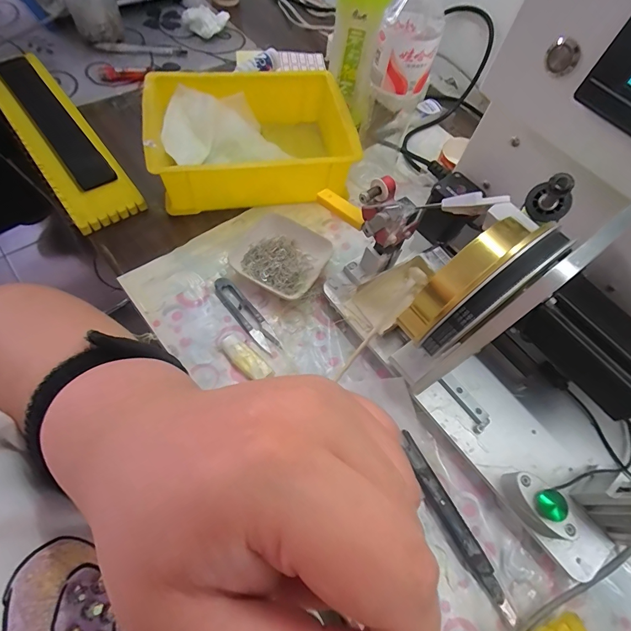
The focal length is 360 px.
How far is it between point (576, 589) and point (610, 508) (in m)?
0.073

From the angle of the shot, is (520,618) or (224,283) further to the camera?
(224,283)

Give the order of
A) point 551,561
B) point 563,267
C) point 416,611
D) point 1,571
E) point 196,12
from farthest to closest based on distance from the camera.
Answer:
point 196,12 → point 551,561 → point 563,267 → point 1,571 → point 416,611

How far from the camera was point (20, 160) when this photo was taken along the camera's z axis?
2.085ft

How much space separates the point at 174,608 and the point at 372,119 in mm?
602

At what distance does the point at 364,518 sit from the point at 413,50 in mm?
417

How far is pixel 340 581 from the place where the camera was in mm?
73

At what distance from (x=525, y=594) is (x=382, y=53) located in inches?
20.27

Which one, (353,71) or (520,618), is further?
(353,71)

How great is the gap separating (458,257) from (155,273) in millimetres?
323

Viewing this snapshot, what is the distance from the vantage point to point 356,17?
1.390 ft

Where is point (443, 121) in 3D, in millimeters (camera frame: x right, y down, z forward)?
(206, -312, 586)

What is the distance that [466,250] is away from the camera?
22.6cm

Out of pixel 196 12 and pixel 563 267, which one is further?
pixel 196 12

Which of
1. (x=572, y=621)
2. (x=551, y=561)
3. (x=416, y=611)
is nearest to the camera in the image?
(x=416, y=611)

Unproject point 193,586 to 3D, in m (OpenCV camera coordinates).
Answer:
(-0.027, 0.059, 0.079)

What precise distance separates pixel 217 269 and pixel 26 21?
53.4 cm

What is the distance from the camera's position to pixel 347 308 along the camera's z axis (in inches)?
15.30

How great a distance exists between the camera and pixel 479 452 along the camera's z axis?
33.4cm

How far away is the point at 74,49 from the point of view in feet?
1.910

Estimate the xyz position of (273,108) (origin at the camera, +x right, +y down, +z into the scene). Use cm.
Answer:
(-5.9, -29.6, 52.0)

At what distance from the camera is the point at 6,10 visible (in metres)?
0.603

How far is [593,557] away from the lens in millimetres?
305
